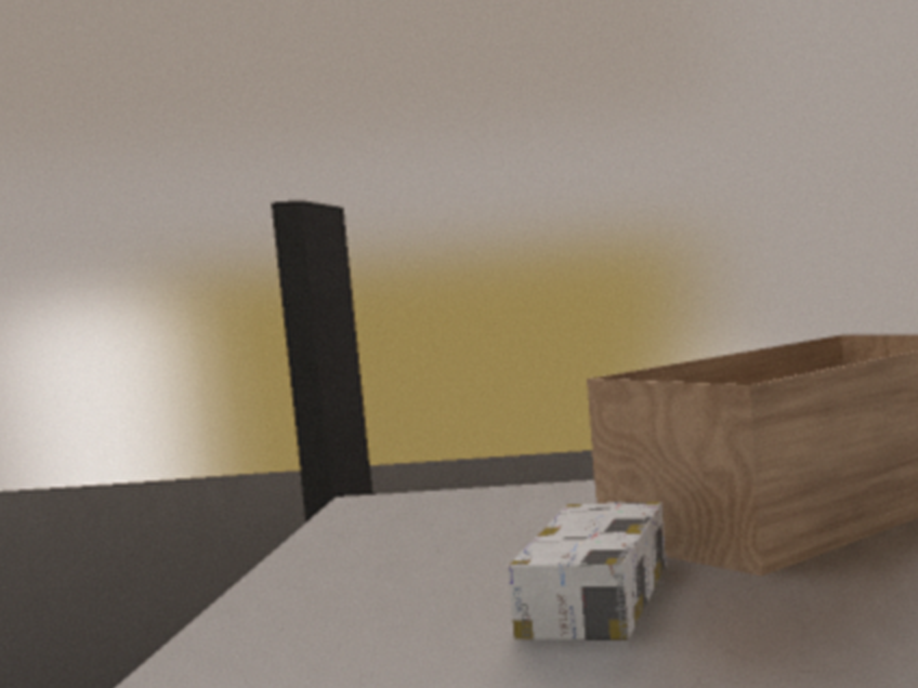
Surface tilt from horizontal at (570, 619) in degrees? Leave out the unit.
90
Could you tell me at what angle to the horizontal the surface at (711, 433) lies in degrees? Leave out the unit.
90
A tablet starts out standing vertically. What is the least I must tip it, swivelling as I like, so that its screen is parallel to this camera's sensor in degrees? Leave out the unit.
4
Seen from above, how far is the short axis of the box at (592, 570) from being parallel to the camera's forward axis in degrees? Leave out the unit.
72
